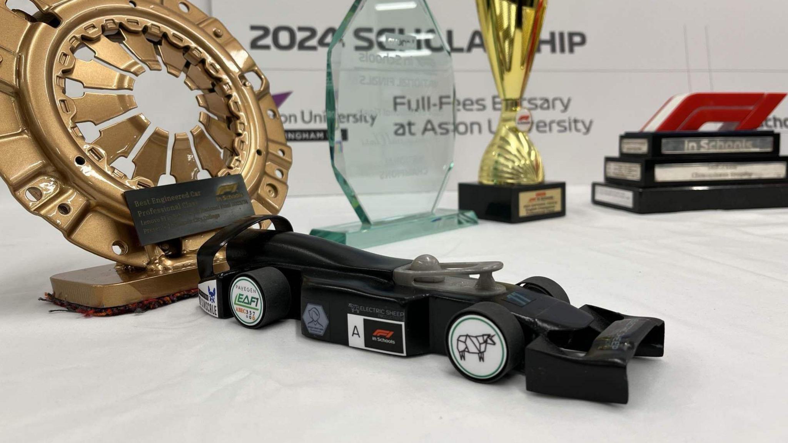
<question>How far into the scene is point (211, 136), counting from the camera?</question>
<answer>Somewhere near 48.6 cm.</answer>
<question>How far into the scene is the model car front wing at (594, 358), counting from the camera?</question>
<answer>Somewhere near 29.3 cm.</answer>
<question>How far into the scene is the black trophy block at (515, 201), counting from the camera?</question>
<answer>Somewhere near 70.0 cm.</answer>
